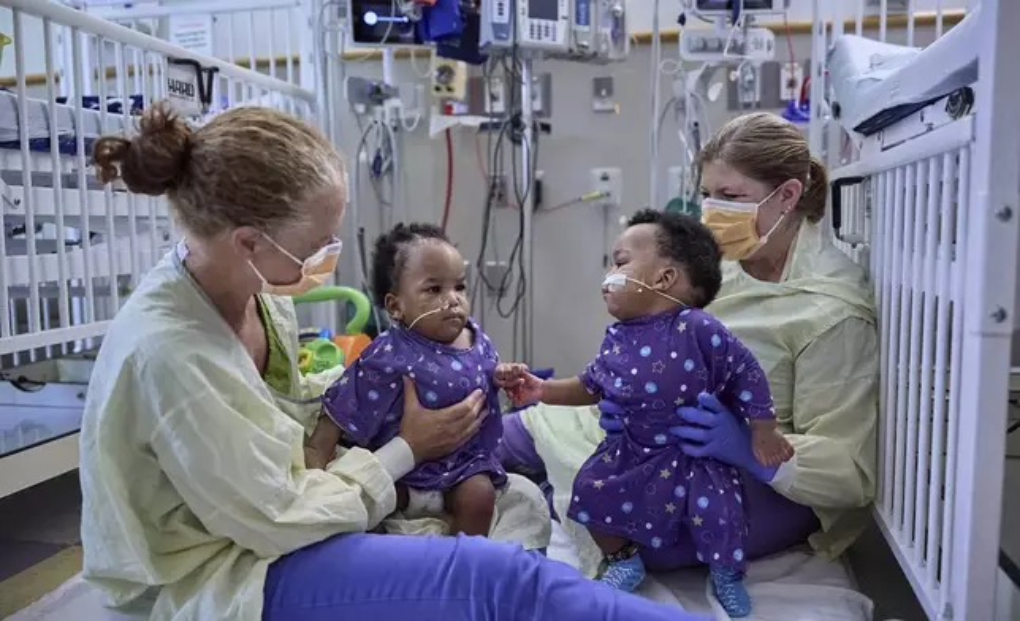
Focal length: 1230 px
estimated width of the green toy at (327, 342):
0.22 metres
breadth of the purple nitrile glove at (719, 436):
0.08 metres
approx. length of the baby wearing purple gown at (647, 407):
0.66 metres
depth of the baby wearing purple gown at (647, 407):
1.99 metres
